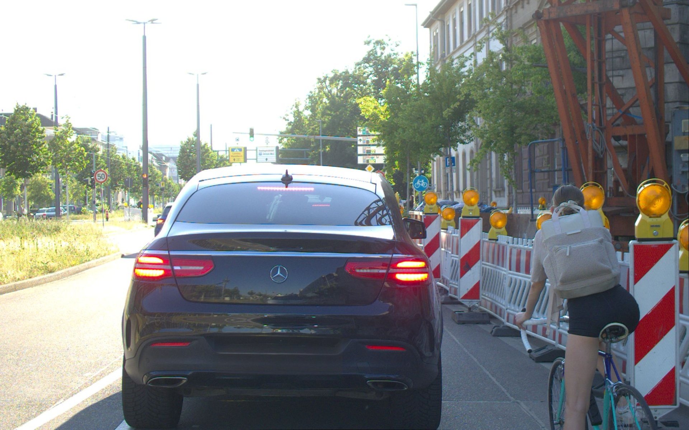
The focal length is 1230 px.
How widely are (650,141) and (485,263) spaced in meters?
2.71

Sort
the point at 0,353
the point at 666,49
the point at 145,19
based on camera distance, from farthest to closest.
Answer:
the point at 145,19 → the point at 666,49 → the point at 0,353

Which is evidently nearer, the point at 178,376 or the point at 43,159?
the point at 178,376

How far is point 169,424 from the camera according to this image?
7.53 m

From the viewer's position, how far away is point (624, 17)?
52.1 feet

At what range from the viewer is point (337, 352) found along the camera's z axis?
700 centimetres

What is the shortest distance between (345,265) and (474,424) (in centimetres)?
203

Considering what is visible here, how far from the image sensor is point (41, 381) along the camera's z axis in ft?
33.0

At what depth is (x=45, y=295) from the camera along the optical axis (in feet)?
60.6

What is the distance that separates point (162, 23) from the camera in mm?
73858

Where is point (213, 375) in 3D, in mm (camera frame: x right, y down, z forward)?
(-730, 931, 6982)

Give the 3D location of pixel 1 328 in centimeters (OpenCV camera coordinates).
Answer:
(-386, 133, 1395)

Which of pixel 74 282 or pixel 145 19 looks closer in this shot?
pixel 74 282

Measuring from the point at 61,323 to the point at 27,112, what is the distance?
37.4 meters

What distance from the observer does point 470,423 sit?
860cm

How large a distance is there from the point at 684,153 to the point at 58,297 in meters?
9.21

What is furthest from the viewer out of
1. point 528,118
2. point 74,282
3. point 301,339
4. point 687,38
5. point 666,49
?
point 528,118

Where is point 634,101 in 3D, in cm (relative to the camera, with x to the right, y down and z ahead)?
(415, -153, 1742)

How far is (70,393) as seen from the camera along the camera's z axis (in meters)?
9.35

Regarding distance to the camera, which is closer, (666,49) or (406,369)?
(406,369)

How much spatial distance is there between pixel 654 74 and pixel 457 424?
300 inches

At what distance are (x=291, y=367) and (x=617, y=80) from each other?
1004 centimetres

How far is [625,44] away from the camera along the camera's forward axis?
693 inches
